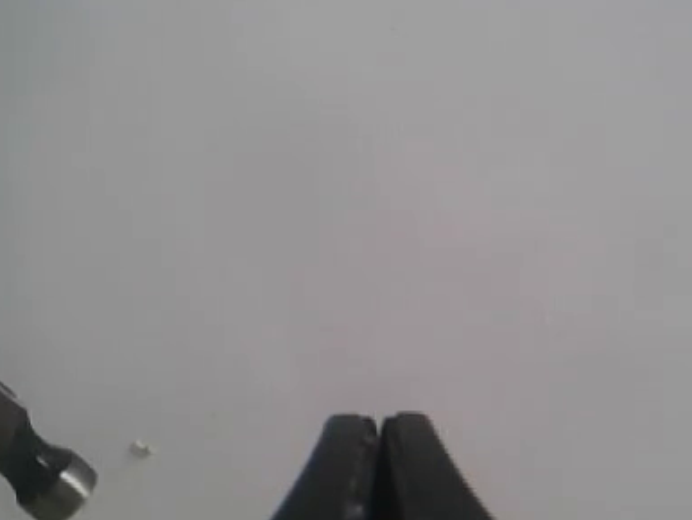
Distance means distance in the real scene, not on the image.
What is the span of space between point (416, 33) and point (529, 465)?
1.065 ft

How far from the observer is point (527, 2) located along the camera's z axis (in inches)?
21.66

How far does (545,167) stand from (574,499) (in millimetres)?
252

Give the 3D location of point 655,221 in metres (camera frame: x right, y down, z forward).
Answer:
(0.206, -0.026, 0.584)

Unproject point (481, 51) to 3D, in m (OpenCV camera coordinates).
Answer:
(0.087, -0.135, 0.563)

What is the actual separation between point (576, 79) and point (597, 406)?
0.768ft

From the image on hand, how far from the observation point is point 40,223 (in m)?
0.646

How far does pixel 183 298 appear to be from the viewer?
65.1cm

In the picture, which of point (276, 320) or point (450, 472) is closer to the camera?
point (450, 472)

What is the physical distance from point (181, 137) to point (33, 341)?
7.97 inches

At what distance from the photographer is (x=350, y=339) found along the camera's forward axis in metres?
0.644

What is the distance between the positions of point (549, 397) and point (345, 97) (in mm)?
259

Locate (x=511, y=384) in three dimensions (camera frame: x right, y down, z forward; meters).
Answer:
(0.120, 0.090, 0.638)

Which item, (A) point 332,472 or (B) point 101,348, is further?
(B) point 101,348

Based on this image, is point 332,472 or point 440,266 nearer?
point 332,472

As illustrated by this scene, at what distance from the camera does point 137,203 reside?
63.0cm

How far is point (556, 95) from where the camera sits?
0.566 m

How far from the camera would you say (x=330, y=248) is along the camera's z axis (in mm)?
622

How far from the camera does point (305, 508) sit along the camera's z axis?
3.60 inches

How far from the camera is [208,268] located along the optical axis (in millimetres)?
640

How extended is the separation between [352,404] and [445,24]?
0.284m
